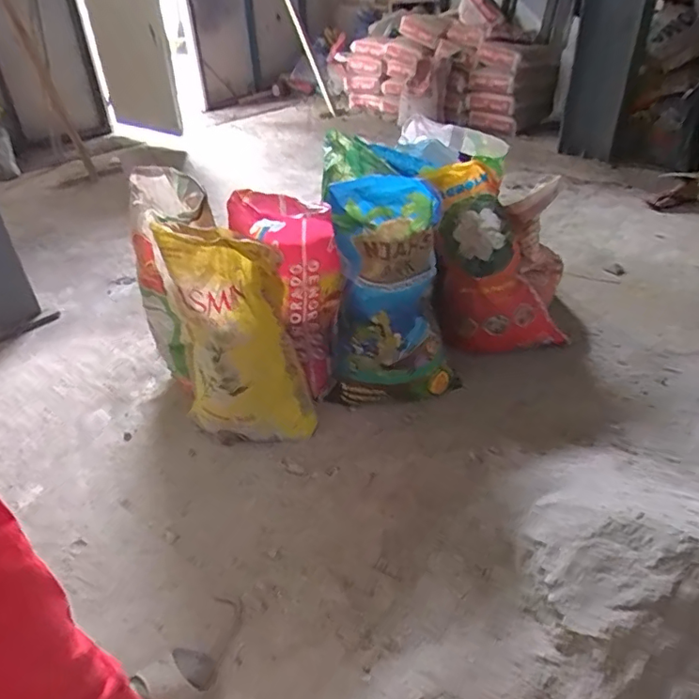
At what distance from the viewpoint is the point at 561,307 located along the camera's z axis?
6.402ft

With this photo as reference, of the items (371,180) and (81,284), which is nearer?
(371,180)

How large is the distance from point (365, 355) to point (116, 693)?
3.597 feet

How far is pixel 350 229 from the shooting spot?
137.9 centimetres

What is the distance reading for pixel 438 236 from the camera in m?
1.758

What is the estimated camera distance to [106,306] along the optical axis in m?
2.089

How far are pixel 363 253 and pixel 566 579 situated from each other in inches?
33.93

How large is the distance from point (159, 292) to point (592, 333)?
1372 millimetres

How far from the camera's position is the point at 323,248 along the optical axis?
4.903 feet

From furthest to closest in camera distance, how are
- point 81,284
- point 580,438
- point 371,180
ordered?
1. point 81,284
2. point 580,438
3. point 371,180

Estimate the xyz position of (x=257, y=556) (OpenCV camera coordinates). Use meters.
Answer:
(-0.195, 0.441, 1.166)

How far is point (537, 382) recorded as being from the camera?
1.630 meters

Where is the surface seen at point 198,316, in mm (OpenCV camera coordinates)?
(-337, -75, 1224)

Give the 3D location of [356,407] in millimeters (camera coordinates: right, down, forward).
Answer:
(20, 161, 1523)

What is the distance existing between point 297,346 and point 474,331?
0.539m

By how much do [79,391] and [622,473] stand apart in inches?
58.60

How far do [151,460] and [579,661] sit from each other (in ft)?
3.465

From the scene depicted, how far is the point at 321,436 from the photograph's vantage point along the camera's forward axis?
1.441 m

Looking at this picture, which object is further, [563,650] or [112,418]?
[112,418]

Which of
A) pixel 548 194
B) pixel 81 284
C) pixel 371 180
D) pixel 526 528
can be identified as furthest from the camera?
pixel 81 284

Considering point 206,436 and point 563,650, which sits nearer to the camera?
point 563,650

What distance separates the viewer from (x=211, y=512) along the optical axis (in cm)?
127.6

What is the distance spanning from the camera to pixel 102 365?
1798mm
